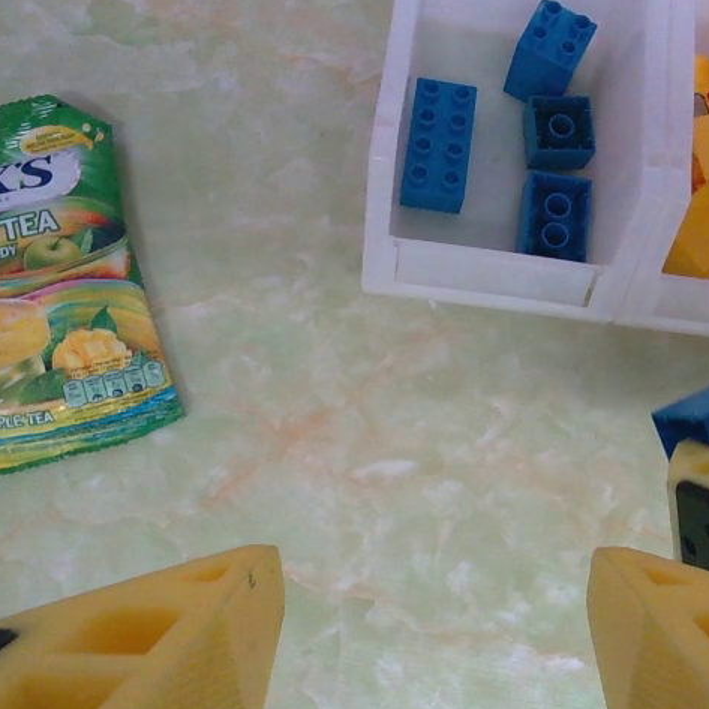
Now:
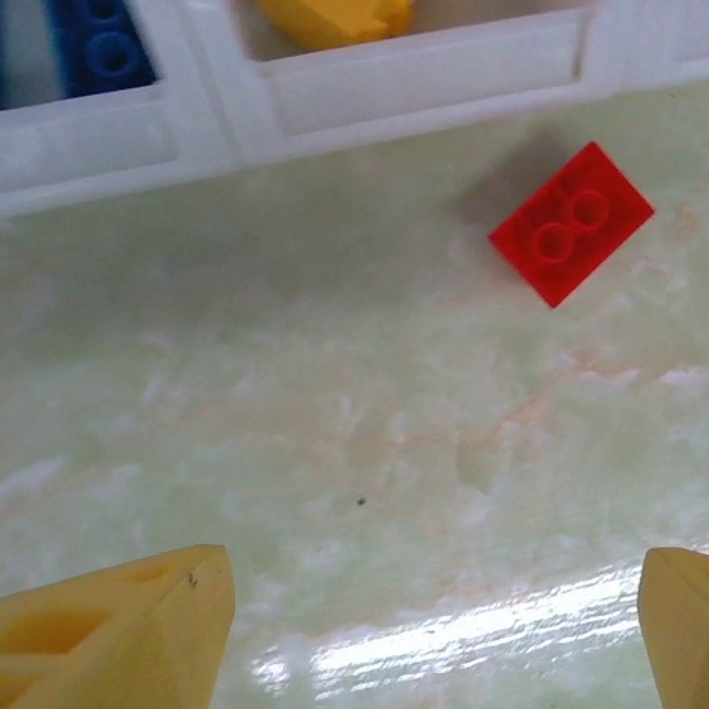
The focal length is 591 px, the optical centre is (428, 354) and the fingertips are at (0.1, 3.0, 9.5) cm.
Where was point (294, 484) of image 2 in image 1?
[557, 535]
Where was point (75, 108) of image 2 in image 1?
[556, 264]
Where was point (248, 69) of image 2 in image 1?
[658, 276]
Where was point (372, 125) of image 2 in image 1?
[700, 325]
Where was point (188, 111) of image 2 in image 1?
[609, 285]
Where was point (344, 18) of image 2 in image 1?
[702, 262]
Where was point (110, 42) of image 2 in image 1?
[554, 228]
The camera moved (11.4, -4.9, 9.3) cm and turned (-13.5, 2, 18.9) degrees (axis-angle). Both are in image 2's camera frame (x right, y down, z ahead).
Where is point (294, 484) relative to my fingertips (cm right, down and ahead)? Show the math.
Match in image 1: (557, 535)
Lens distortion: small
Without the rotation = (557, 535) rotated by (13.5, -2, -18.9) degrees = (559, 347)
Shift in x = 559 - 294 = 265 px
Pixels from centre = 559 - 428 = 131 px
Depth = (focal length × move right - pixels from centre × move ahead) / shift = (591 × 11.4 - 131 × 9.3) / 265 = (6737.4 - 1218.3) / 265 = 5519.1 / 265 = 20.8 cm
Right of the camera = (x - centre x) × depth / focal length = (294 - 428) × 20.8 / 591 = -4.7 cm
Down from the camera = (y - centre y) × depth / focal length = (484 - 354) × 20.8 / 591 = 4.6 cm
From the fingertips = (right, down, depth) - fingertips = (-4.7, 4.6, 20.8) - (0.1, 3.0, 9.5) = (-4.8, 1.6, 11.3) cm
If I closed now, would that point be between the fingertips? no
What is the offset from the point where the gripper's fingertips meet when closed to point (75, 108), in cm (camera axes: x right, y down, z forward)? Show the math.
Match in image 1: (556, 264)
Lens distortion: small
Without the rotation = (556, 264) rotated by (13.5, -2, -18.9) degrees = (481, 80)
Shift in x = 481 - 75 = 406 px
Pixels from centre = 481 - 428 = 53 px
Depth = (focal length × move right - pixels from centre × move ahead) / shift = (591 × 11.4 - 53 × 9.3) / 406 = (6737.4 - 492.9) / 406 = 6244.5 / 406 = 15.4 cm
Right of the camera = (x - centre x) × depth / focal length = (75 - 428) × 15.4 / 591 = -9.2 cm
Down from the camera = (y - centre y) × depth / focal length = (108 - 354) × 15.4 / 591 = -6.4 cm
From the fingertips = (right, down, depth) - fingertips = (-9.2, -6.4, 15.4) - (0.1, 3.0, 9.5) = (-9.3, -9.4, 5.9) cm
If I closed now, would that point be between the fingertips? no
